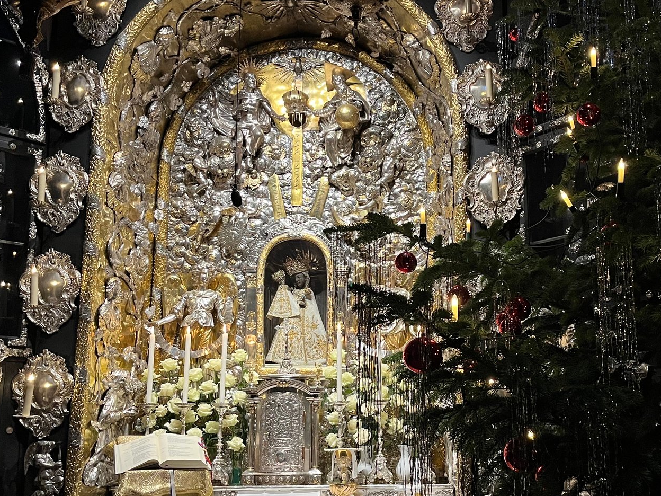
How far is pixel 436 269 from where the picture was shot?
13.8 feet

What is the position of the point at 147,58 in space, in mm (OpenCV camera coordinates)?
(-1503, -1568, 7540)

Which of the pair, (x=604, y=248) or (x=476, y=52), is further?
(x=476, y=52)

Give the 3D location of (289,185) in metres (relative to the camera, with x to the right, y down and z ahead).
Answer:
(-0.36, -0.56, 8.09)

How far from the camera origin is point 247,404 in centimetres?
717

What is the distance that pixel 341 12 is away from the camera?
25.5 feet

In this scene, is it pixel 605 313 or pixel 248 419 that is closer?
pixel 605 313

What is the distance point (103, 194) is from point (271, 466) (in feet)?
8.18

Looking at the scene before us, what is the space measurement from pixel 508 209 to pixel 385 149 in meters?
1.62

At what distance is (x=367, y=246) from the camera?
693 cm

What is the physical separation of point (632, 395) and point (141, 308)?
490 cm

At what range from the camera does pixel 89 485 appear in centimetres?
662

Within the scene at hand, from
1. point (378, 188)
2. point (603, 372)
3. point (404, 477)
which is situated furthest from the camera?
point (378, 188)

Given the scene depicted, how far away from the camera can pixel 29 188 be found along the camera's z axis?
6.83 metres

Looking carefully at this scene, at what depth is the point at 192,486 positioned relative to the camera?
6.07m

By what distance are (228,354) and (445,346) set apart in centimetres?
390

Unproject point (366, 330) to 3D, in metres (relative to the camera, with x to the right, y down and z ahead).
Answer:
(0.18, 0.40, 4.37)

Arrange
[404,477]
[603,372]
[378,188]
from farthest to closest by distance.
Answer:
[378,188], [404,477], [603,372]

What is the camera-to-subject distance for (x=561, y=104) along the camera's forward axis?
4611mm

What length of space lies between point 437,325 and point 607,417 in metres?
0.92

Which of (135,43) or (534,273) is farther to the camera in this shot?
(135,43)

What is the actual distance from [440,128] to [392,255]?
4.01ft

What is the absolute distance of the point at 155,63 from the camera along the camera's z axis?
7650 millimetres
